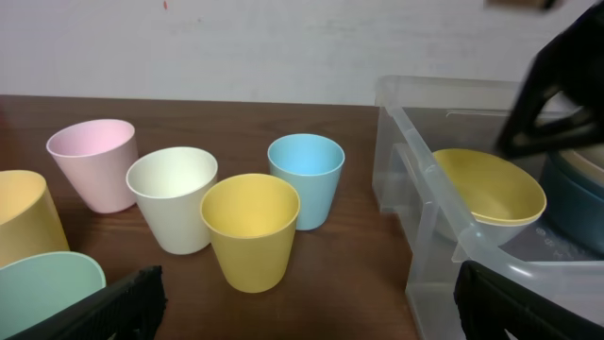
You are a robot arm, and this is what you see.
**If you measured from the camera, would the spot at (203, 21) or the spot at (214, 290) be closer? Tell me briefly.**
The spot at (214, 290).

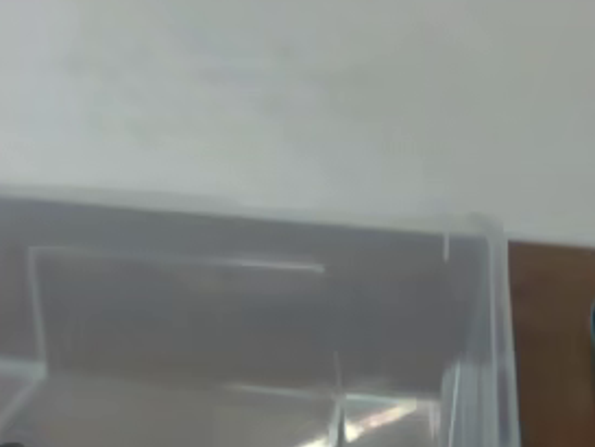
**If you measured from the camera, would the spot at (345, 393) or the spot at (243, 153) be closer? Tell me briefly.**
The spot at (345, 393).

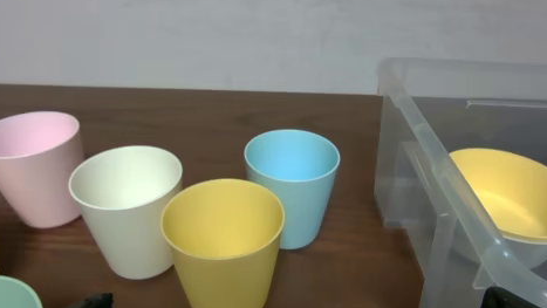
**If you measured from the camera, would the spot at (330, 258) or the spot at (449, 41) be closer? Tell me briefly.**
The spot at (330, 258).

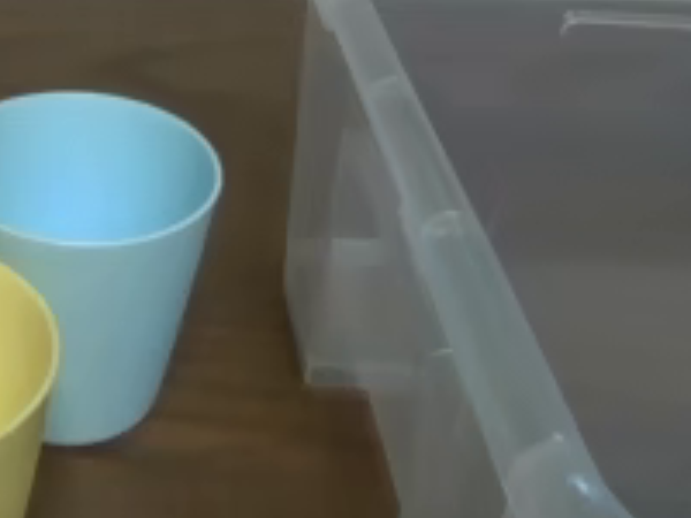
**If you measured from the camera, would the spot at (98, 222) or the spot at (240, 302) be closer? Tell me briefly.**
The spot at (98, 222).

